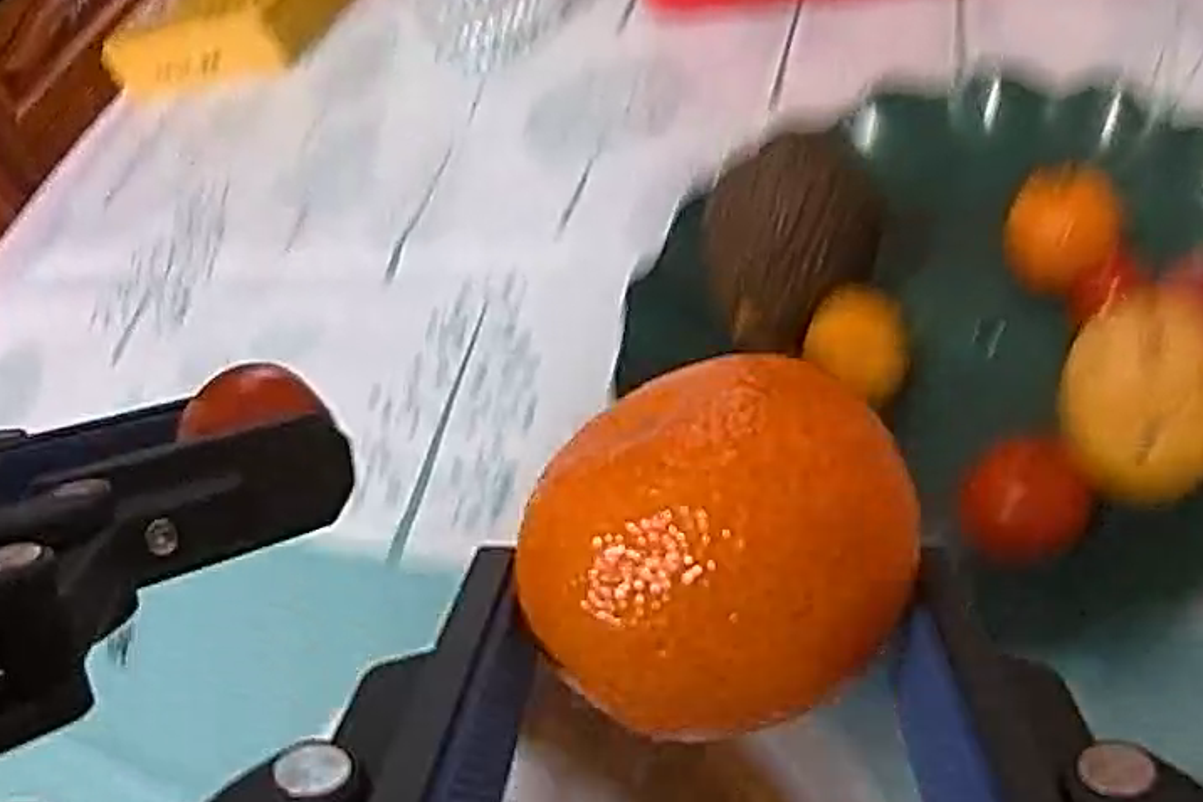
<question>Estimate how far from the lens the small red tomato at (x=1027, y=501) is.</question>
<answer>Roughly 26.6 centimeters from the viewpoint.</answer>
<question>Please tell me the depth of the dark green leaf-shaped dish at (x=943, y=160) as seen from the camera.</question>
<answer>Close to 38.9 centimeters.</answer>
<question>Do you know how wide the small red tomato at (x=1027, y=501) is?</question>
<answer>3.6 centimeters wide.</answer>
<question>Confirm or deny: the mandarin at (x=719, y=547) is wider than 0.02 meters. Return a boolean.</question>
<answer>true</answer>
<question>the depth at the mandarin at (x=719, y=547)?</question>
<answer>Depth: 9.8 centimeters.</answer>
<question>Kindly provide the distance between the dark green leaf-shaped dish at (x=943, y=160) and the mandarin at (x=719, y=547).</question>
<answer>Estimated: 31.4 centimeters.</answer>
